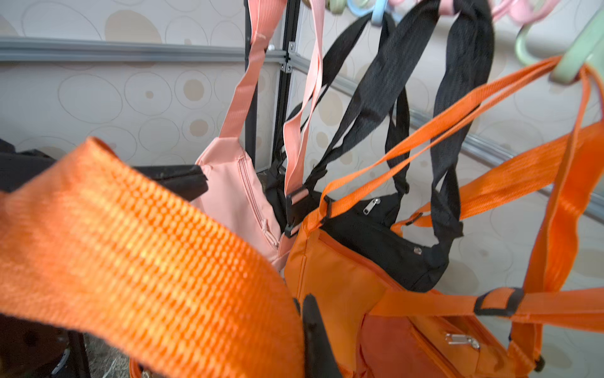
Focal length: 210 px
Camera-to-spot at x=510, y=243 range, in m? Tell me briefly. Answer: 0.482m, roughly.
Need depth of the spot at x=73, y=68 from the camera. Use m. Tell me briefly. Answer: 0.428m.
Pick the nearer of the spot at x=164, y=149 and the spot at x=520, y=126. Tell me briefly. Answer: Closer: the spot at x=520, y=126
Please identify which of the spot at x=389, y=68 and the spot at x=461, y=69 is nearest the camera. Answer in a sentence. Answer: The spot at x=461, y=69 is nearer the lens.
I need the actual distance from the spot at x=164, y=149 to the spot at x=389, y=68, not the on-screen one. Use m. Tell me briefly. Answer: Estimated: 0.671m.
Next, the distance between the spot at x=62, y=76 and the spot at x=520, y=126. Use m. Tell me briefly. Answer: About 0.911m apart.
What's the range from the camera to the spot at x=62, y=76, in m? Tell me briefly. Answer: About 0.423m from the camera.
